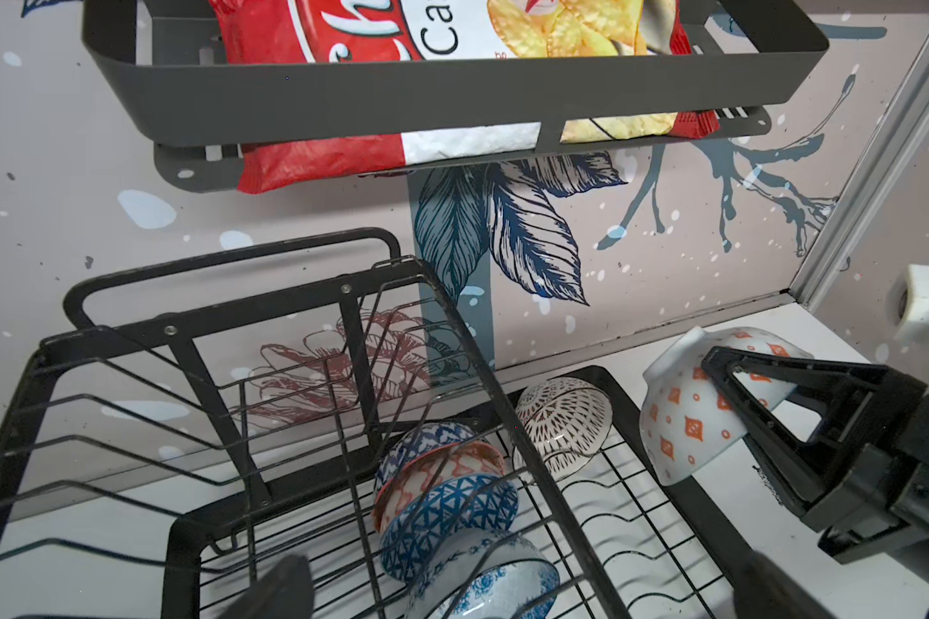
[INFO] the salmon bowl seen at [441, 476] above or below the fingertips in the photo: above
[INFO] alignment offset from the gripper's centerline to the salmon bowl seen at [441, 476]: 5.6 cm to the left, 15.2 cm down
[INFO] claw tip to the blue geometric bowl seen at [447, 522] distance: 23.8 cm
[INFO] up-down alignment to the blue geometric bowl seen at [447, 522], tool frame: 17.1 cm down
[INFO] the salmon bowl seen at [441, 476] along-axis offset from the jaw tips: 18.1 cm
